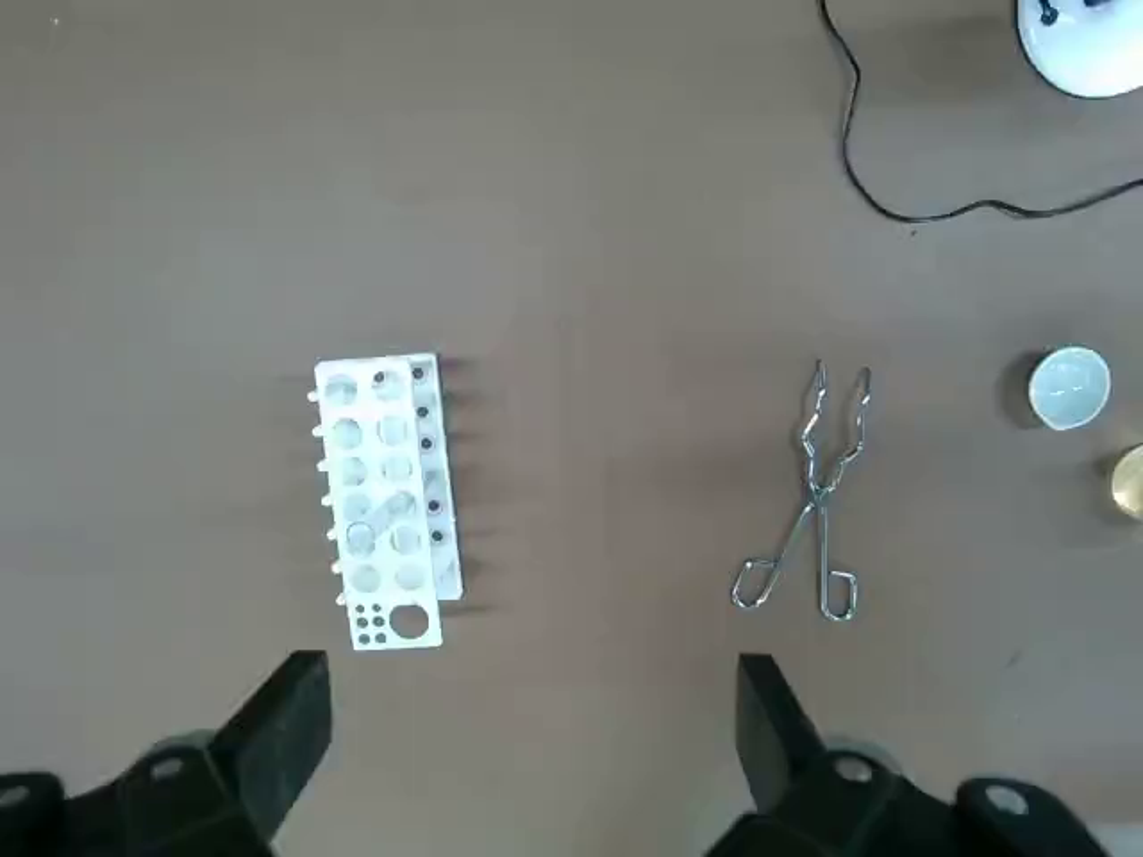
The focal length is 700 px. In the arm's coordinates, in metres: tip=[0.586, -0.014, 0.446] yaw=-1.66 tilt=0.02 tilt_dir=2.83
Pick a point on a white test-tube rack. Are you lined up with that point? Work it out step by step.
White test-tube rack: at (386, 500)
Where the gripper would land: (576, 419)
Offset right in the picture ≈ -0.139 m
Offset up in the picture ≈ -0.049 m
Picture right, in the arm's axes = (cos(yaw), sin(yaw)) = (cos(-1.66), sin(-1.66)) = (-0.089, -0.996)
Picture up, in the arm's axes = (-sin(yaw), cos(yaw)) = (0.996, -0.089)
Move = offset right × picture right + offset up × picture up = -0.139 × (-0.089, -0.996) + (-0.049) × (0.996, -0.089) = (-0.036, 0.143) m
New position = tip + move = (0.586, -0.014) + (-0.036, 0.143) = (0.550, 0.129) m
Length of the move = √((-0.036)² + 0.143²) = 0.147 m
Lined up (within 0.02 m)? 0.147 ≥ 0.02, so no
